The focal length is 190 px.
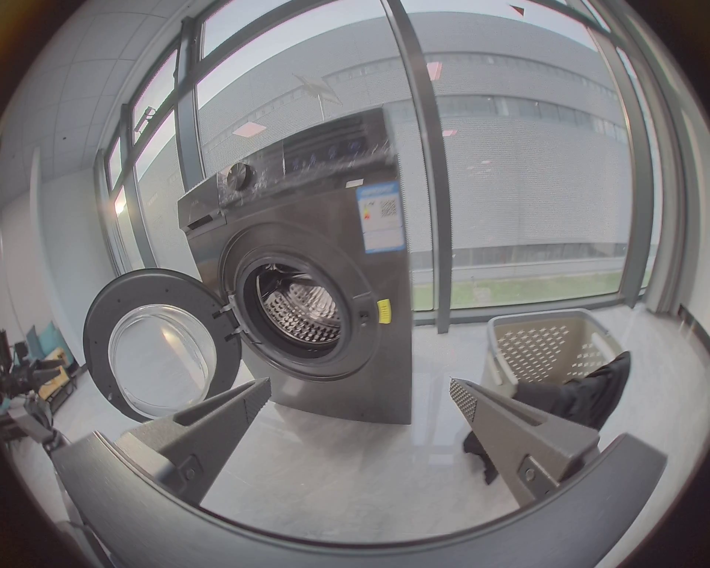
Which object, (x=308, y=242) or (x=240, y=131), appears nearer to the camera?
(x=308, y=242)

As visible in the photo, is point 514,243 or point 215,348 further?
point 514,243

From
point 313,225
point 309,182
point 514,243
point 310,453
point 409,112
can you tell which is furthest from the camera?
point 514,243

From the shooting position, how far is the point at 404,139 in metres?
0.74

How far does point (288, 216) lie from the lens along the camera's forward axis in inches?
13.26

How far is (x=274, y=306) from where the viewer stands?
618 mm

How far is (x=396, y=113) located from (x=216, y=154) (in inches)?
46.09

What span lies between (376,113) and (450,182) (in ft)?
2.38

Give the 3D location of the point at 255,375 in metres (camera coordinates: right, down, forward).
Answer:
(-0.372, 0.340, 0.630)

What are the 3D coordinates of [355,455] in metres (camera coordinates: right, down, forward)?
(-0.001, 0.547, 0.490)

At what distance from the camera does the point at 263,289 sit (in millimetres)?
579

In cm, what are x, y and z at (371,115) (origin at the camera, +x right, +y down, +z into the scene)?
(2.5, -25.9, 23.5)

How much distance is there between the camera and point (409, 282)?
0.34m

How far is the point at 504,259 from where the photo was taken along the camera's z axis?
2.816 feet

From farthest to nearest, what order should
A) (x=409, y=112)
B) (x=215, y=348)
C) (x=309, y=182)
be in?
(x=409, y=112)
(x=215, y=348)
(x=309, y=182)

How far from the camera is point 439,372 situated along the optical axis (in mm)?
735

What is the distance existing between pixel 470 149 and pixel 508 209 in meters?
0.34

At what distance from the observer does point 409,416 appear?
1.713ft

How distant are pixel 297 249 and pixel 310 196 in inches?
4.21

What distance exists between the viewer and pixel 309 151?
0.28 meters

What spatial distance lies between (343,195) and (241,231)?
9.72 inches

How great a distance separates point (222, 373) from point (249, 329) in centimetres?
15.8

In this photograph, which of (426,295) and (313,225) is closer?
(313,225)
